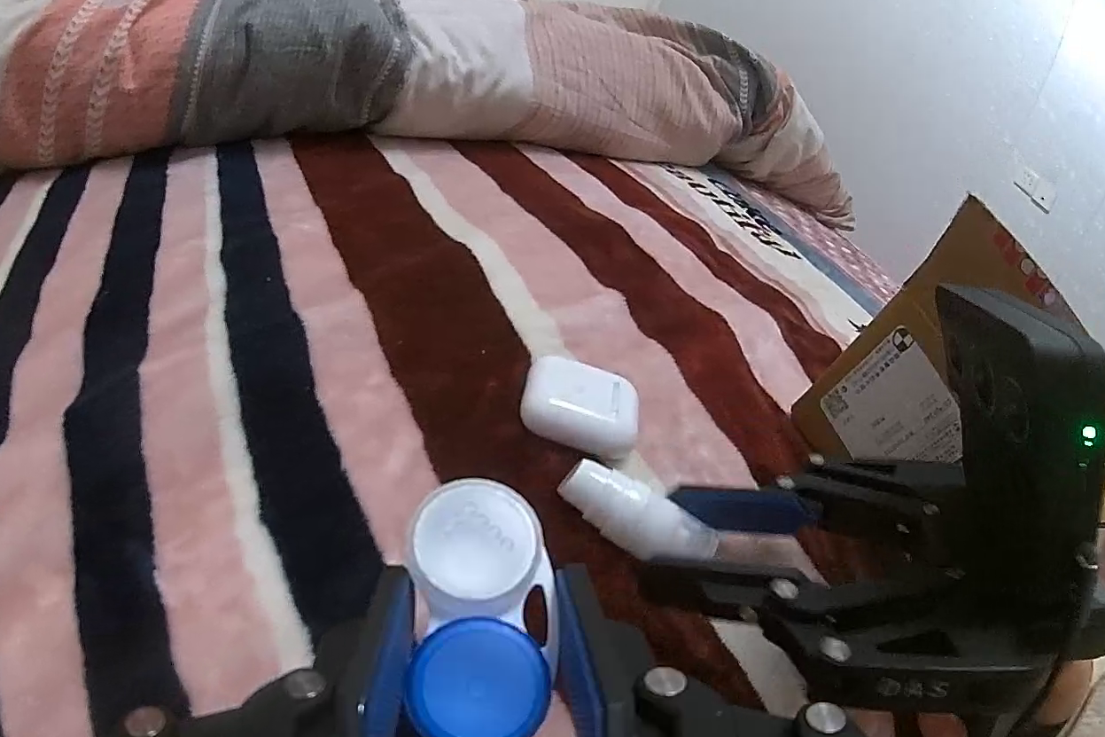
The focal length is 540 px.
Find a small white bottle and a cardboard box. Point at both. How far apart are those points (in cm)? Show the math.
Small white bottle: pixel (626, 509), depth ≈ 19.1 cm
Cardboard box: pixel (882, 401), depth ≈ 23.4 cm
Difference across the image ≈ 16.8 cm
Depth difference = 23.4 - 19.1 = 4.3 cm
Total distance = sqrt(difference across the image^2 + depth difference^2) = sqrt(16.8^2 + 4.3^2) = 17.3 cm
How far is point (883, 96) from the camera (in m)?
1.354
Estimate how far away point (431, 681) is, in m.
0.098
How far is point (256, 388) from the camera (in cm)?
19.9
